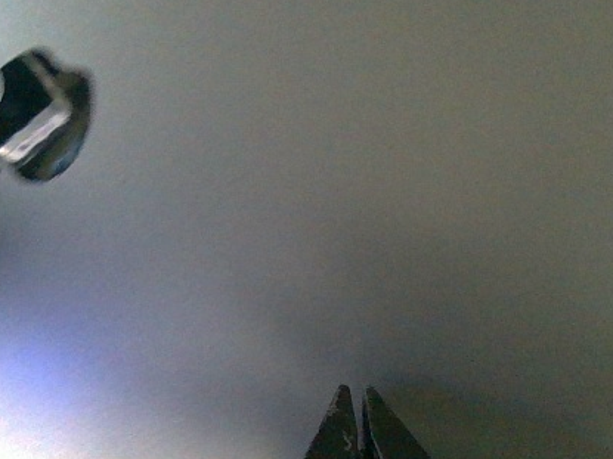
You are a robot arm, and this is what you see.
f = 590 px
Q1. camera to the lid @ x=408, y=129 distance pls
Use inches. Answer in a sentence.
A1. Along the camera's viewing axis, the lid @ x=408, y=129 is 4.4 in out.

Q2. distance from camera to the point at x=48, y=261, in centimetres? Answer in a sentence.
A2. From the lens, the point at x=48, y=261 is about 11.6 cm away.

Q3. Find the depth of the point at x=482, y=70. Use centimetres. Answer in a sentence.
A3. The estimated depth of the point at x=482, y=70 from the camera is 11.2 cm.

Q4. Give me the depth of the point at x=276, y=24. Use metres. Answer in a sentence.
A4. The estimated depth of the point at x=276, y=24 from the camera is 0.120 m.

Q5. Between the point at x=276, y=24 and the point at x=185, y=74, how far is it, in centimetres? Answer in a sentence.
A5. The distance of the point at x=185, y=74 from the point at x=276, y=24 is about 2.1 cm.

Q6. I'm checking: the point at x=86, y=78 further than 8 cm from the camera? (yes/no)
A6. Yes.

